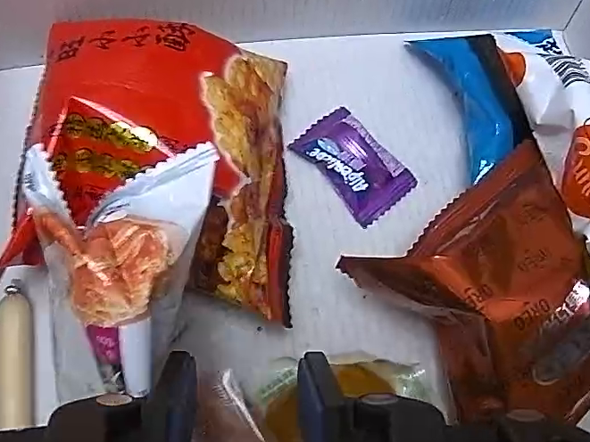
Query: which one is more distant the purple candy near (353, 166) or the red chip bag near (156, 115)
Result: The purple candy
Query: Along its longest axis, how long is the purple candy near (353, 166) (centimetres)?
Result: 4.3 centimetres
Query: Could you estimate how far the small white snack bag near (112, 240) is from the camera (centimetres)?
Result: 16.2 centimetres
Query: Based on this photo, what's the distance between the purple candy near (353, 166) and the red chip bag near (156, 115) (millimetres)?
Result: 84 millimetres
